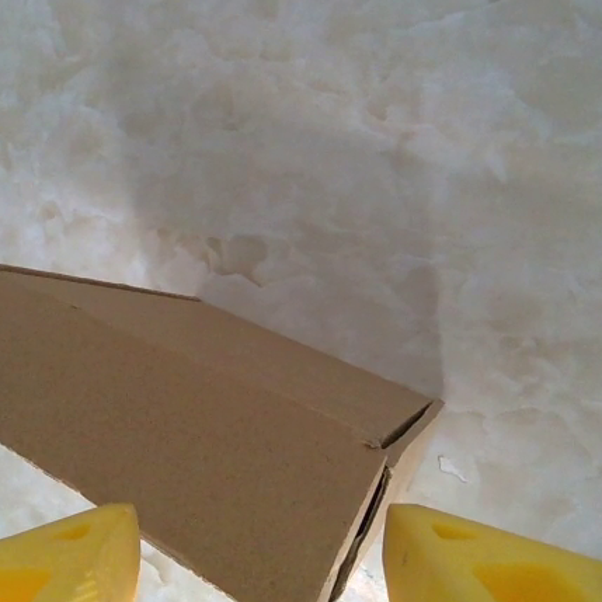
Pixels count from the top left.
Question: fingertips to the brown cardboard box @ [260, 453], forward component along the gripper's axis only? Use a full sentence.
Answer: Ignoring sideways offset, the brown cardboard box @ [260, 453] is ahead of the fingertips along the gripper's pointing direction by 1.5in.

